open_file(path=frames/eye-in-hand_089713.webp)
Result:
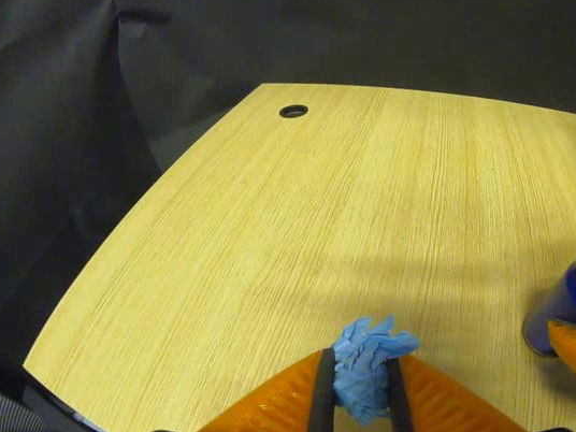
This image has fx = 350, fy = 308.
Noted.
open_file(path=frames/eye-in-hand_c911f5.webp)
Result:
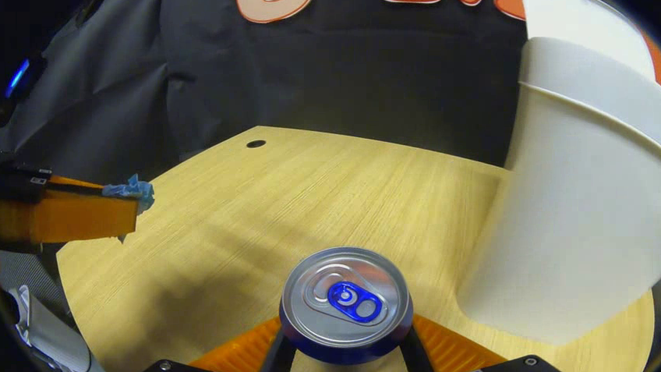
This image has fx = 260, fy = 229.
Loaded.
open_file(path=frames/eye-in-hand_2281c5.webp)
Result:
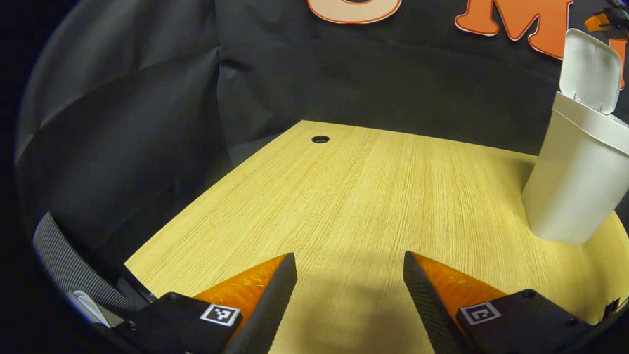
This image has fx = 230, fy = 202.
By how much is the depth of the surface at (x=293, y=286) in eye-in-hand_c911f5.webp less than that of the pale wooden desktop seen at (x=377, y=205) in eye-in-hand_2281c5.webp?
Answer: 26.6 centimetres
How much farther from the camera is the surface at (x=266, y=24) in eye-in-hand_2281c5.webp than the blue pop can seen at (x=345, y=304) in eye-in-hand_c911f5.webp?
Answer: 42.8 centimetres
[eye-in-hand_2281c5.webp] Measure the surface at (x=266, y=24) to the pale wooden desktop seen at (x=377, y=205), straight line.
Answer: About 65.5 centimetres
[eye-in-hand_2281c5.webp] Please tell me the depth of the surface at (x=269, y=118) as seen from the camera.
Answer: About 72.8 centimetres
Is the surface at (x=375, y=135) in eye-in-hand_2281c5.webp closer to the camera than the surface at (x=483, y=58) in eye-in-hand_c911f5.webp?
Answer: No
